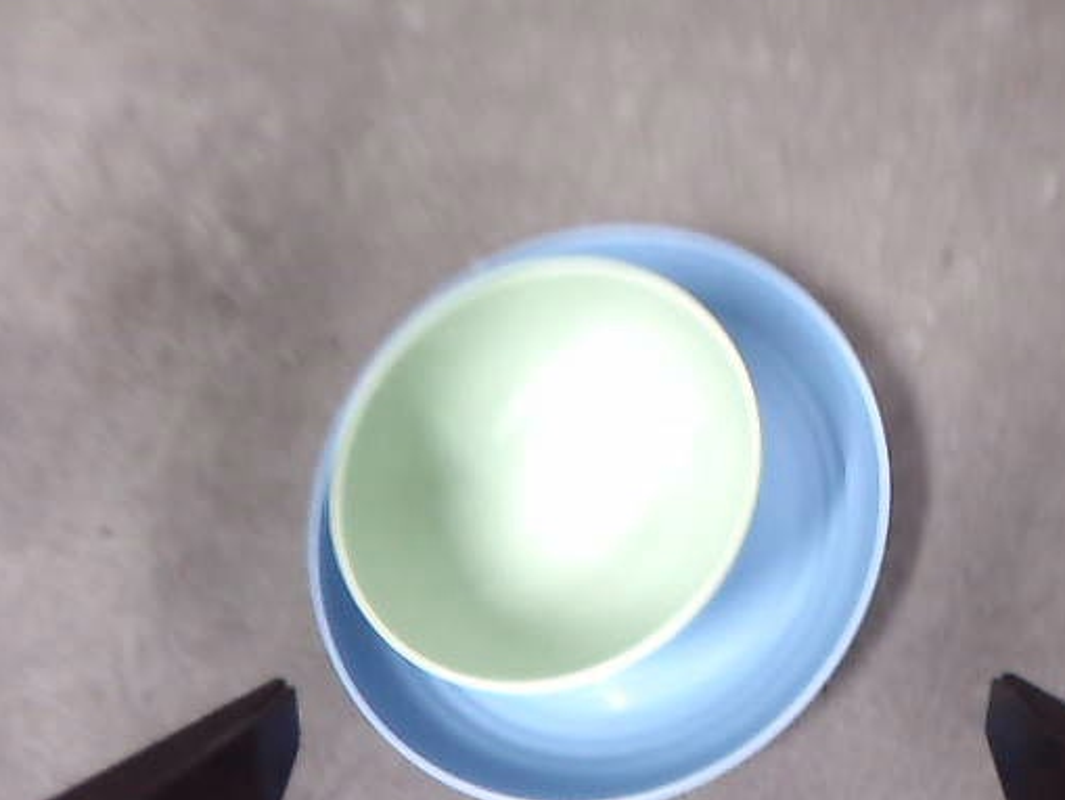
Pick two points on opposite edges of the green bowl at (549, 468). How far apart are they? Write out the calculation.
Physical size ≈ 14.0 cm
Opposite edges: (546, 260), (546, 687)
Size in pixels = 687 - 260 = 427 px
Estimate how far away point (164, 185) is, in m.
0.446
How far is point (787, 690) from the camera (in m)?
0.280
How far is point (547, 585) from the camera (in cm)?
33.5
